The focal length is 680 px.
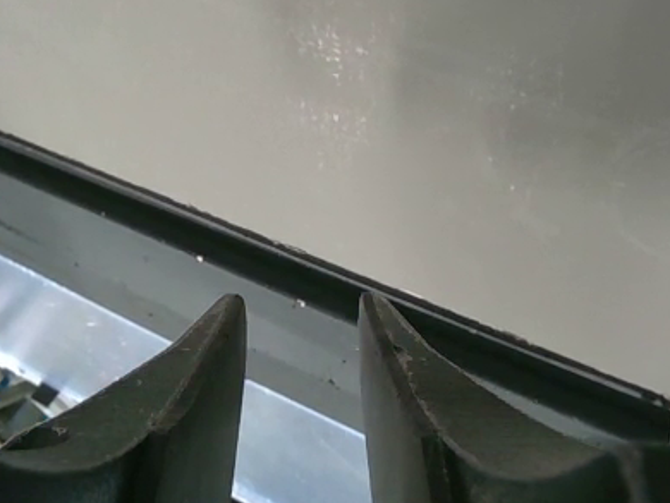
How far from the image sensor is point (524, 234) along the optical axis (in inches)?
7.40

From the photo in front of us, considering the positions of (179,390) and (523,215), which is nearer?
(179,390)

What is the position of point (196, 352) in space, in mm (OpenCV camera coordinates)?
(-22, 16, 106)

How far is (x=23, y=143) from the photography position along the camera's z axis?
0.330 m

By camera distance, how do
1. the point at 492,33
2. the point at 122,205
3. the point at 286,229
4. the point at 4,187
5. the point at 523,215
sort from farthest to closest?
the point at 4,187, the point at 122,205, the point at 286,229, the point at 523,215, the point at 492,33

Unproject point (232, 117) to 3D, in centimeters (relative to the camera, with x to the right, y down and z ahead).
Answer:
(-3.2, -4.2, 20.9)

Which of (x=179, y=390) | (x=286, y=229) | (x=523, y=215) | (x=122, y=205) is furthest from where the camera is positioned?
(x=122, y=205)

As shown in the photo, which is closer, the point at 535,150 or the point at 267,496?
the point at 535,150

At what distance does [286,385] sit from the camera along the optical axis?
37.4cm

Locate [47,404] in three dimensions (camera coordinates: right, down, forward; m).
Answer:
(-0.354, 0.188, 0.826)

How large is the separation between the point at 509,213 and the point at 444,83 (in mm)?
45

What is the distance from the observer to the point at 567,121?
0.492 ft

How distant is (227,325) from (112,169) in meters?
0.182

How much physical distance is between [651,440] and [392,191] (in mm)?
140

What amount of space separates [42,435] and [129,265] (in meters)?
0.291

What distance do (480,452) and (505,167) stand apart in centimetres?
11.2

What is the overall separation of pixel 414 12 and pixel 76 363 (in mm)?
560

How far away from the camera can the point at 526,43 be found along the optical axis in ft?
0.456

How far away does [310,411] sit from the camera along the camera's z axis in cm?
39.1

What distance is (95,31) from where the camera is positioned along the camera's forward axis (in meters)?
0.209

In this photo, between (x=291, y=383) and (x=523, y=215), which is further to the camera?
(x=291, y=383)

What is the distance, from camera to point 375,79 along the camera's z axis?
16.8 cm

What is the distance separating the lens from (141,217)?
320mm
